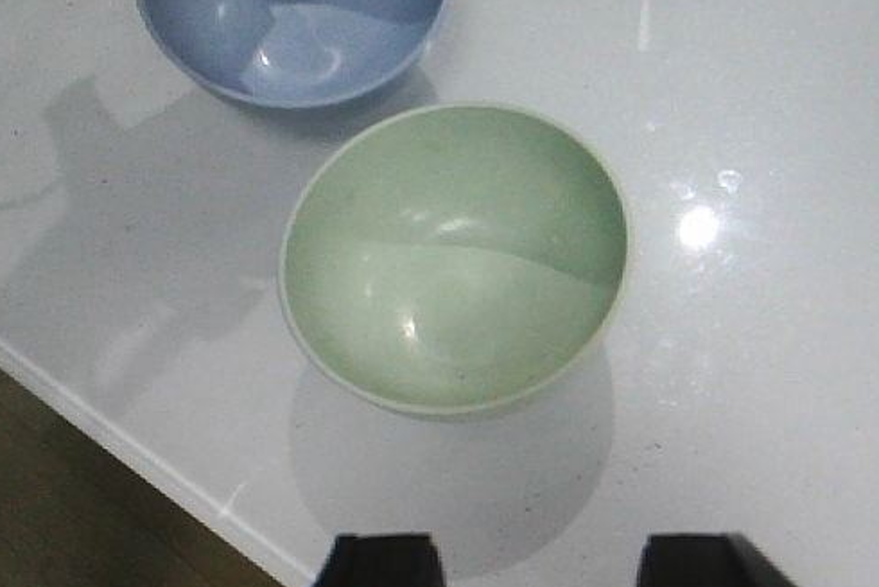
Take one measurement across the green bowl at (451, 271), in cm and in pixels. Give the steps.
Actual size ≈ 12.7 cm
Edges: (282, 259), (625, 259)
Size in the image = 625 - 282 = 343 px
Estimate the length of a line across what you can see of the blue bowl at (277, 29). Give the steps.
Actual size ≈ 13.2 cm
Edges: (149, 30), (431, 30)
Size in the image = 431 - 149 = 282 px
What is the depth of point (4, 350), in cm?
40.2
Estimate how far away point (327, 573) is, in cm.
10.4
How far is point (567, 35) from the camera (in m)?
0.45
